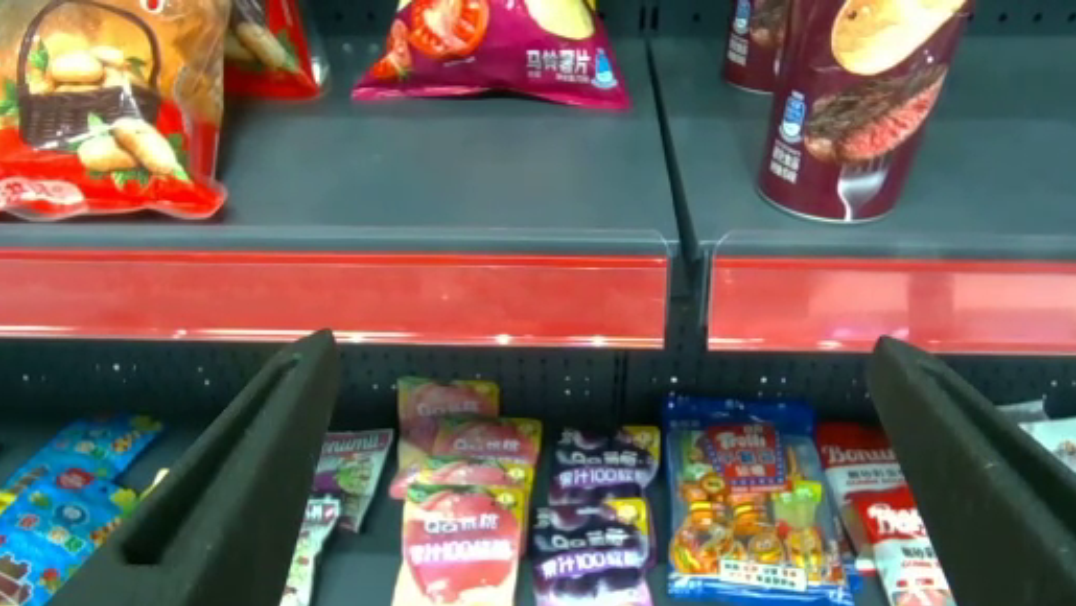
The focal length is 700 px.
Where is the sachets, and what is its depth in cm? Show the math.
Position in the image: (759, 513)
Edges: (669, 507), (828, 507)
Apparent span = 828 − 669 = 159 px
Actual span ≈ 15.1 cm
Depth = focal length × actual span ÷ apparent span = 700 × 15.1 ÷ 159 = 66.5 cm
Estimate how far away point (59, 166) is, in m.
0.321
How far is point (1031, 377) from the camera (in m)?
0.714
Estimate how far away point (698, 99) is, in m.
0.424
